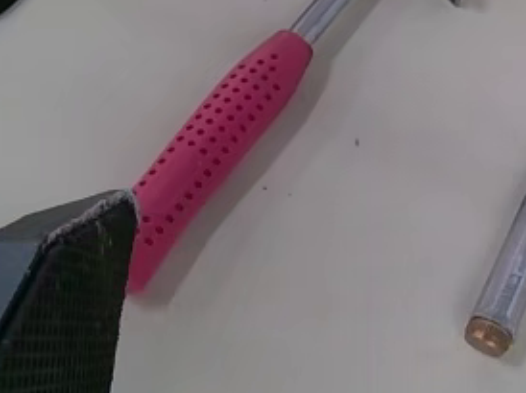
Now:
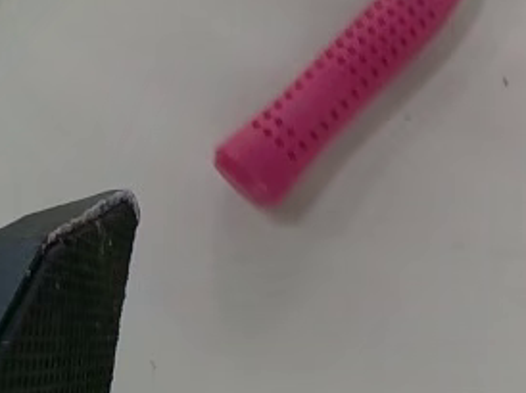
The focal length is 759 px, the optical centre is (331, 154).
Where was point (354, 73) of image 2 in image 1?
[205, 154]
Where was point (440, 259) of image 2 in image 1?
[304, 324]
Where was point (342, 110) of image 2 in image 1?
[197, 190]
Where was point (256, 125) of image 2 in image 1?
hidden
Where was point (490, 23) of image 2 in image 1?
[337, 89]
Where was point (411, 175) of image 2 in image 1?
[271, 245]
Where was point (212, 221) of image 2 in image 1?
hidden
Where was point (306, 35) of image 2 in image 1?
[161, 122]
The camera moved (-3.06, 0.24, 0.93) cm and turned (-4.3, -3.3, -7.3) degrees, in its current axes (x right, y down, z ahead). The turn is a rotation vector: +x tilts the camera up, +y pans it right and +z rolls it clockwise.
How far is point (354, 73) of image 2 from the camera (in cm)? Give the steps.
Same point in image 1: (205, 154)
Lens distortion: small
With the camera's turn undone = (205, 154) rotated by (4.3, 3.3, 7.3) degrees = (254, 84)
Shift in x = 254 − 354 = -100 px
Pixels from centre = 254 − 331 = -77 px
Depth = (focal length × move right − pixels from centre × move ahead) / shift = (759 × (-3.06) − (-77) × 0.93) / (-100) = (-2322.54 − (-71.61)) / (-100) = -2250.93 / (-100) = 22.5 cm
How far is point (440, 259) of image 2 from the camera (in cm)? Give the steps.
Same point in image 1: (304, 324)
Lens distortion: small
With the camera's turn undone = (304, 324) rotated by (4.3, 3.3, 7.3) degrees = (330, 263)
Shift in x = 330 − 440 = -110 px
Pixels from centre = 330 − 331 = -1 px
Depth = (focal length × move right − pixels from centre × move ahead) / shift = (759 × (-3.06) − (-1) × 0.93) / (-110) = (-2322.54 − (-0.93)) / (-110) = -2321.61 / (-110) = 21.1 cm
